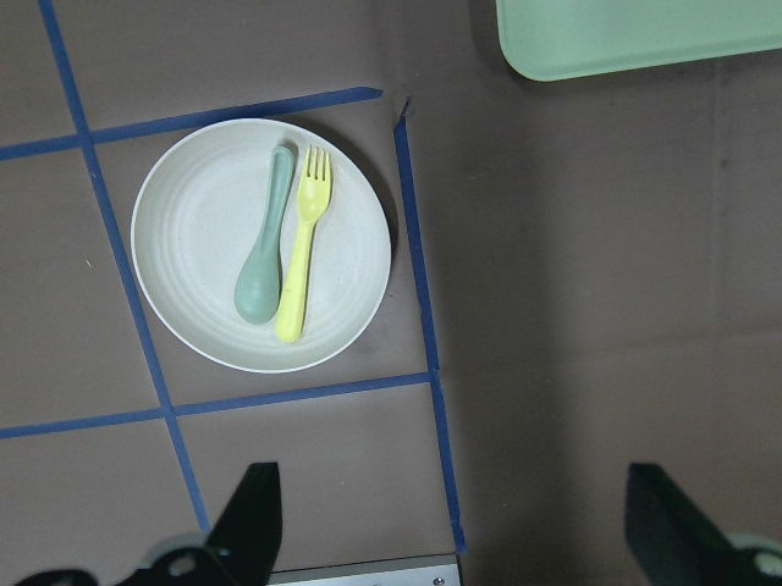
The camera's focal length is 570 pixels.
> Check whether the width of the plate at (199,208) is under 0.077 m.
no
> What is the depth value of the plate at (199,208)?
0.415 m
